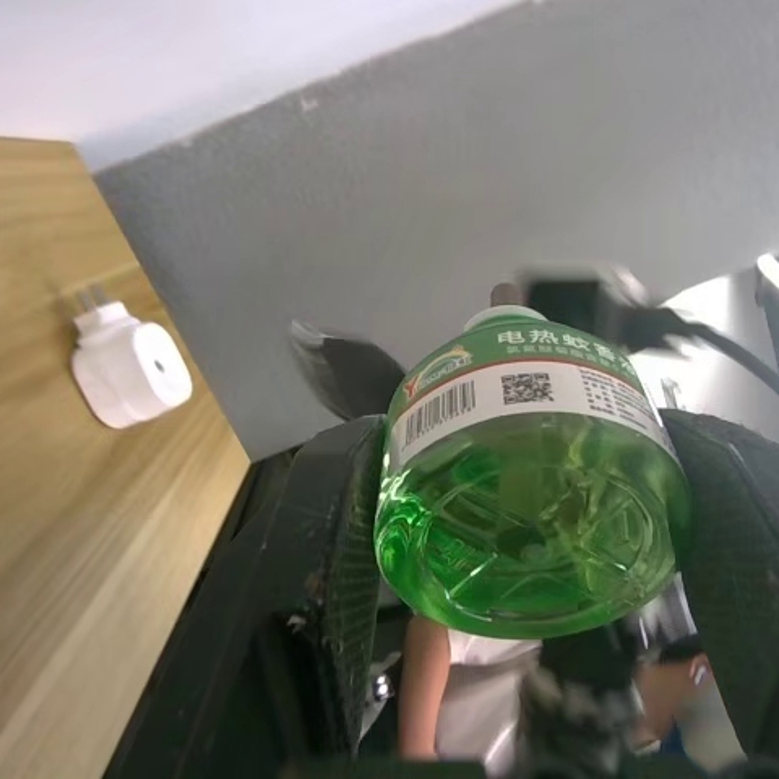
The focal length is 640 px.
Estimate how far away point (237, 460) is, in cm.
54.3
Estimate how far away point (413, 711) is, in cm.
88.6
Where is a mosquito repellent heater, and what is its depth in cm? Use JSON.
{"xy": [132, 370], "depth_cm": 36.7}
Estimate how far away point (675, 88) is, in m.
0.695
